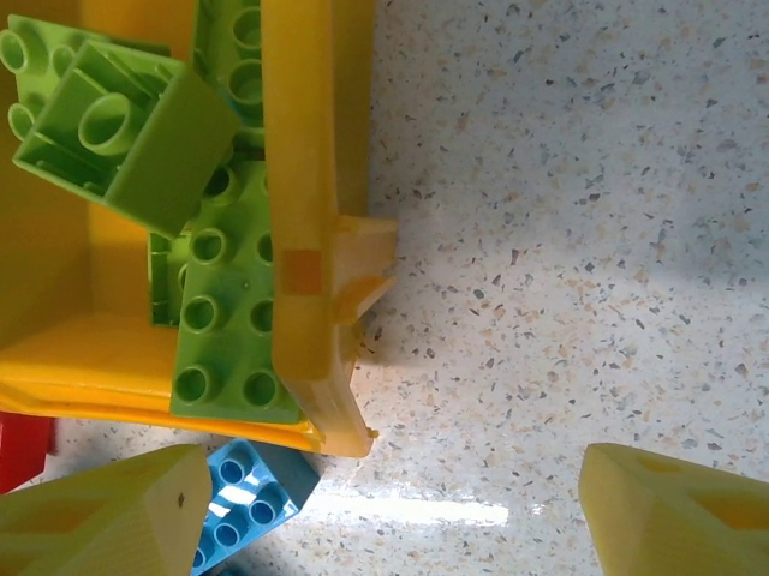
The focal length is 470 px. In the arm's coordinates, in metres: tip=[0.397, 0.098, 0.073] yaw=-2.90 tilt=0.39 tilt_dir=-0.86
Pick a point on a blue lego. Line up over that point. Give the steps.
Blue lego: at (246, 498)
Going straight down, the gripper lands at: (427, 378)
Offset right in the picture ≈ -0.057 m
Offset up in the picture ≈ -0.038 m
Picture right, in the arm's axes = (cos(yaw), sin(yaw)) = (cos(-2.90), sin(-2.90)) = (-0.971, -0.239)
Picture up, in the arm's axes = (-sin(yaw), cos(yaw)) = (0.239, -0.971)
Move = offset right × picture right + offset up × picture up = -0.057 × (-0.971, -0.239) + (-0.038) × (0.239, -0.971) = (0.046, 0.051) m
Goal = tip + move = (0.397, 0.098) + (0.046, 0.051) = (0.443, 0.149) m
Distance to move = √(0.046² + 0.051²) = 0.069 m
Lined up before moving (within 0.02 m)? 0.069 ≥ 0.02, so no
